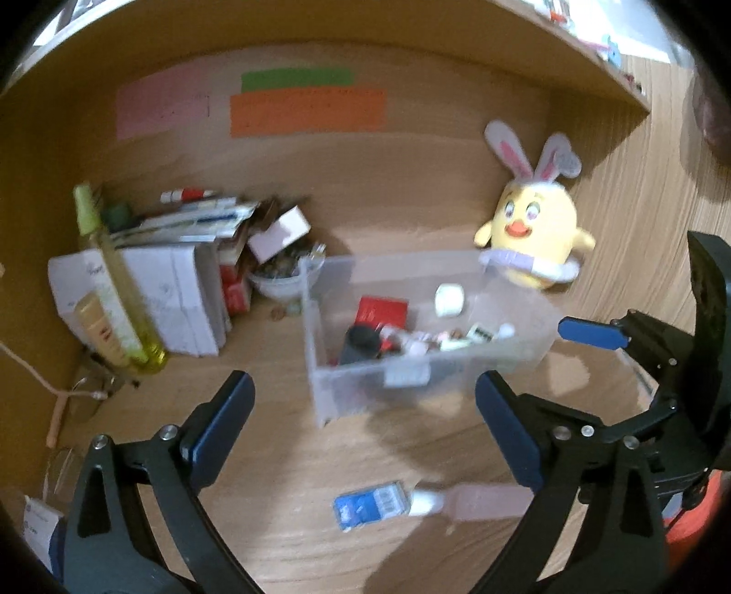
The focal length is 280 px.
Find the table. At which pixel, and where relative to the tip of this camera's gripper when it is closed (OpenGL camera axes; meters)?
(283, 457), offset (-0.068, -0.100, -0.071)

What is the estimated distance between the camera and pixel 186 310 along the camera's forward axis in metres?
0.24

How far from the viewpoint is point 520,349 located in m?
0.24

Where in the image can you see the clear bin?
(411, 379)

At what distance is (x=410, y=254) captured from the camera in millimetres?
333

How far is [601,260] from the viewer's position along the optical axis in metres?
0.34

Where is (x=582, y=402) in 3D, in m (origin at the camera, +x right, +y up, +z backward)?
(0.252, -0.123, -0.238)

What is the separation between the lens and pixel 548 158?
1.167 ft

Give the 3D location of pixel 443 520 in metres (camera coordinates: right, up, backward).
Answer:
(0.060, -0.172, -0.159)

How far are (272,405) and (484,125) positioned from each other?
487 millimetres

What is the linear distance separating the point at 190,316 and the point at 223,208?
0.396 ft

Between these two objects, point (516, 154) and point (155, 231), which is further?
point (516, 154)

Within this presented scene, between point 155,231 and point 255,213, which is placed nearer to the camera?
point 155,231

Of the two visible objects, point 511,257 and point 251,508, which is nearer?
point 251,508

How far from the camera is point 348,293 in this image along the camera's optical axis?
34.5 cm

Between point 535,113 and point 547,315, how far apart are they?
379mm

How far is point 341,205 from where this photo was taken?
1.298 feet

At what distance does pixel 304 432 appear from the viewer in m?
0.22

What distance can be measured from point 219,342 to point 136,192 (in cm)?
25.7
